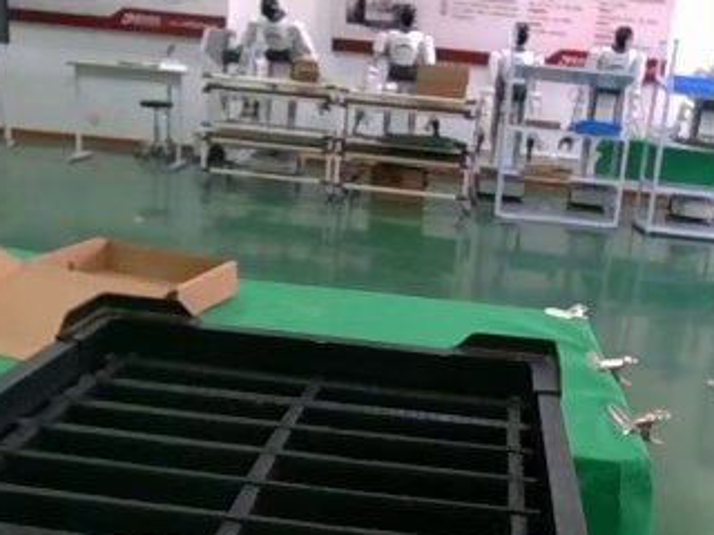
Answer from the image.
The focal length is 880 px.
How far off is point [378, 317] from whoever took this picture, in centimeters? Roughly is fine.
Maybe 131 cm.

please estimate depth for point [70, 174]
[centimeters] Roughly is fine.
685 cm, roughly.

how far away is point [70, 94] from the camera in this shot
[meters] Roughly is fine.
It's 8.22 m away.

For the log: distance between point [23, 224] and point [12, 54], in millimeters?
Estimated: 3697 mm.

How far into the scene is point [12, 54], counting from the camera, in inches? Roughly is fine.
Close to 322 in.

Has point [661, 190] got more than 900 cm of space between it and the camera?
no

